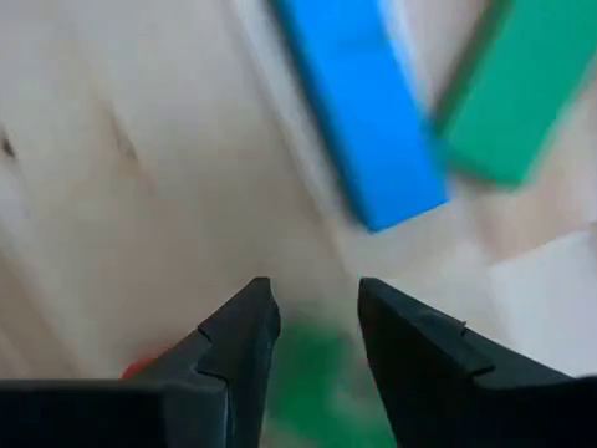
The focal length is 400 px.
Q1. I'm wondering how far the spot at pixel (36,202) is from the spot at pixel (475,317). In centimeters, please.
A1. Just about 14 cm.

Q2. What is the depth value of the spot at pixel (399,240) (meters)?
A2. It's roughly 0.13 m from the lens.

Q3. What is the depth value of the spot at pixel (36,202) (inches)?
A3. Looks like 5 in.

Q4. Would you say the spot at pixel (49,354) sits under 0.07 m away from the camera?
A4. No

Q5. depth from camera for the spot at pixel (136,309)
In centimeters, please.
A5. About 12 cm.

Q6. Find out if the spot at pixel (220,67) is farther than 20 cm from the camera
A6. No

